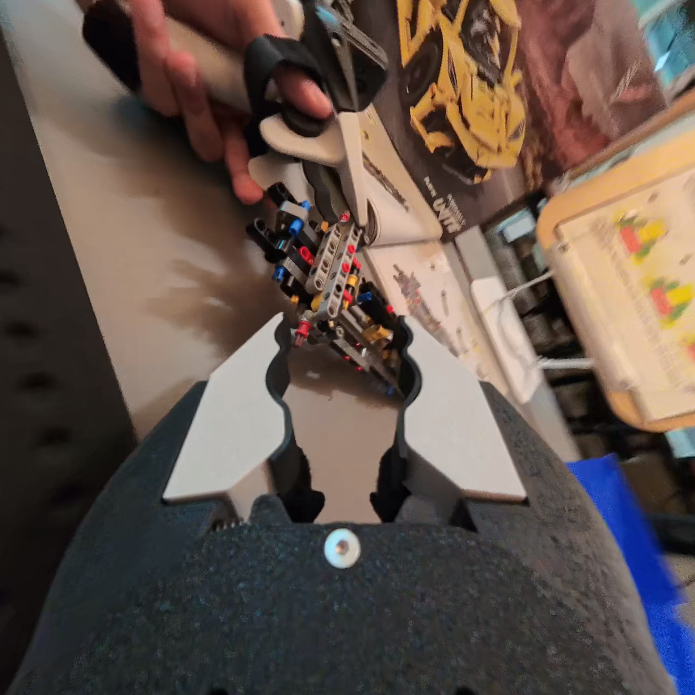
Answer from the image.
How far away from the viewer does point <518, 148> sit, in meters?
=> 0.377 m.
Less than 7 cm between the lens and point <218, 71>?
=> No
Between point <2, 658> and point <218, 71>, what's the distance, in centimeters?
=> approx 26.9 cm
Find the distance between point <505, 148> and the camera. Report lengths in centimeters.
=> The depth is 38.4 cm.
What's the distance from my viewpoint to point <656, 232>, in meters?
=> The camera is 0.363 m from point <656, 232>.
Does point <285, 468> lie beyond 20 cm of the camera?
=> No
